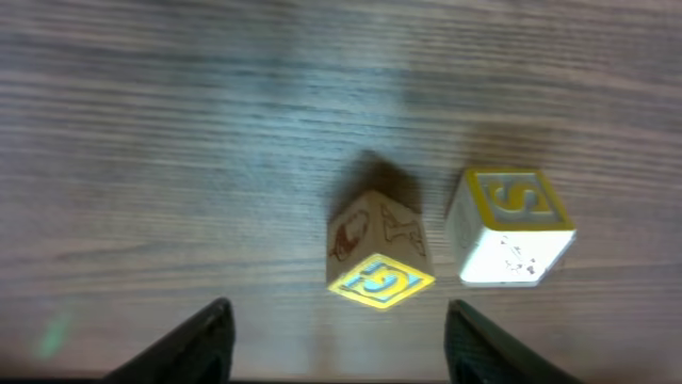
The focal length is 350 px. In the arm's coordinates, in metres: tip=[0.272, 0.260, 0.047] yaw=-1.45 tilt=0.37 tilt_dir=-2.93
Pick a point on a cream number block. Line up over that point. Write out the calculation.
Cream number block: pixel (509, 229)
Where the gripper would land: (333, 182)
Error right in the picture ≈ 0.055 m
Error up in the picture ≈ 0.006 m (measured in the arm's xy plane; from this camera angle, the point appears below the landing spot)
Picture right, in the arm's axes = (cos(yaw), sin(yaw)) = (cos(-1.45), sin(-1.45)) = (0.121, -0.993)
Picture up, in the arm's axes = (-sin(yaw), cos(yaw)) = (0.993, 0.121)
Move = error right × picture right + error up × picture up = 0.055 × (0.121, -0.993) + 0.006 × (0.993, 0.121) = (0.013, -0.054) m
New position = tip + move = (0.272, 0.260) + (0.013, -0.054) = (0.285, 0.206) m
Distance to move = √(0.013² + (-0.054)²) = 0.056 m
Already lined up (within 0.02 m)? 0.056 ≥ 0.02, so no
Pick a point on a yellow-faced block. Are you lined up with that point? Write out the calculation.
Yellow-faced block: pixel (379, 270)
Where the gripper would land: (333, 182)
Error right in the picture ≈ 0.016 m
Error up in the picture ≈ -0.013 m
Picture right, in the arm's axes = (cos(yaw), sin(yaw)) = (cos(-1.45), sin(-1.45)) = (0.121, -0.993)
Picture up, in the arm's axes = (-sin(yaw), cos(yaw)) = (0.993, 0.121)
Move = error right × picture right + error up × picture up = 0.016 × (0.121, -0.993) + (-0.013) × (0.993, 0.121) = (-0.011, -0.017) m
New position = tip + move = (0.272, 0.260) + (-0.011, -0.017) = (0.261, 0.243) m
Distance to move = √((-0.011)² + (-0.017)²) = 0.02025 m
Lined up (within 0.02 m)? 0.02025 ≥ 0.02, so no
